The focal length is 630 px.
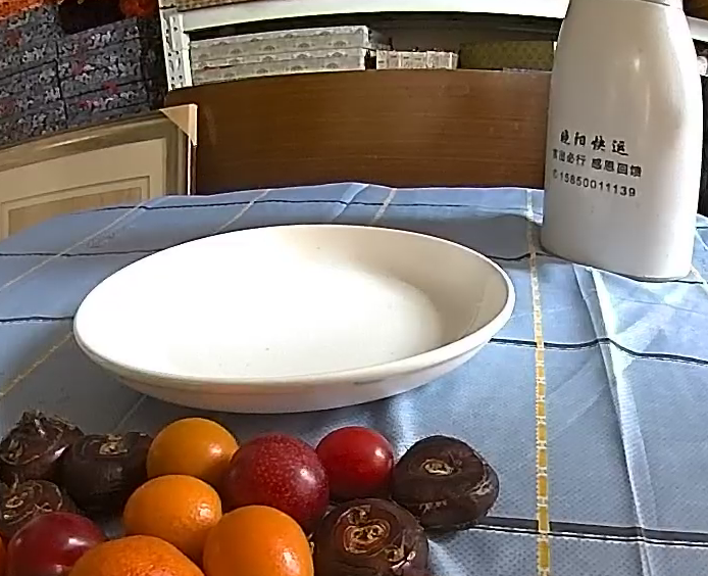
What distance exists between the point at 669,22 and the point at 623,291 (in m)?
0.231

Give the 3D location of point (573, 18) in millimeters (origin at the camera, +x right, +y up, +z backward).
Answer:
(183, 241, -483)

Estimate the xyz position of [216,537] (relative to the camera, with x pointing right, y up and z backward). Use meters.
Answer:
(-0.042, -0.075, -0.177)

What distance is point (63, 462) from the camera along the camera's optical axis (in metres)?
0.241

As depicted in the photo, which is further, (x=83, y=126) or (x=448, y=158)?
(x=83, y=126)

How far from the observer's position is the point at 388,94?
129.1cm

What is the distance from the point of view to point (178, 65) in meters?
1.363

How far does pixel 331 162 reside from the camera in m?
1.338

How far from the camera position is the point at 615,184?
0.470m

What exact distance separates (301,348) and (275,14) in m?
1.137

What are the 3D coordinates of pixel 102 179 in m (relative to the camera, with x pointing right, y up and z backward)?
(-0.567, 0.278, -1.371)

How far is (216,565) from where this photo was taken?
0.558 feet

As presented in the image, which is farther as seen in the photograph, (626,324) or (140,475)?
(626,324)

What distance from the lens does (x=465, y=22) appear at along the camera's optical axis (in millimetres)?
1323

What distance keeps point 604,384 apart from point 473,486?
0.142 m

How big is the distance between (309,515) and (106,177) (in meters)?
1.334

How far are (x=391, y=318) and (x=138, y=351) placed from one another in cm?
15.3

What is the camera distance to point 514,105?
48.97 inches

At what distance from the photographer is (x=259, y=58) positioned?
4.433 ft

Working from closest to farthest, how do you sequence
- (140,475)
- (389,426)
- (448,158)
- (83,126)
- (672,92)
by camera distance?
(140,475) → (389,426) → (672,92) → (448,158) → (83,126)

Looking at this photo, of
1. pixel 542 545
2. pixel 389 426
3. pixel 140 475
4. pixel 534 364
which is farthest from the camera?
pixel 534 364

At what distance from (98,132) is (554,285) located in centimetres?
125.6

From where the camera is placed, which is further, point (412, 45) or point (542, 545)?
point (412, 45)
